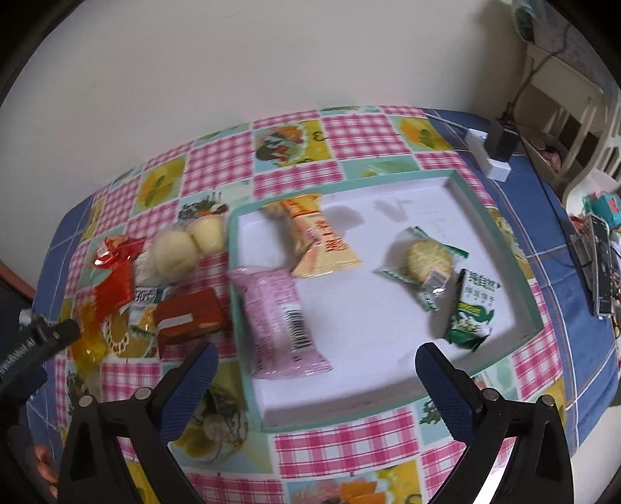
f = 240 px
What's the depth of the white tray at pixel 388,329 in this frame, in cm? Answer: 21 cm.
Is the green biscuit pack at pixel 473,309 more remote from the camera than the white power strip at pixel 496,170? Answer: No.
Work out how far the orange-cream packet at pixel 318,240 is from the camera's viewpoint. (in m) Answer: 0.21 m.
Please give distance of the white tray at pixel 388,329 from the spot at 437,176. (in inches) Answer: 8 in.
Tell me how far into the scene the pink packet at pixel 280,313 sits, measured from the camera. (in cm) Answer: 19 cm.
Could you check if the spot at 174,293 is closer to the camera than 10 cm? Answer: No.
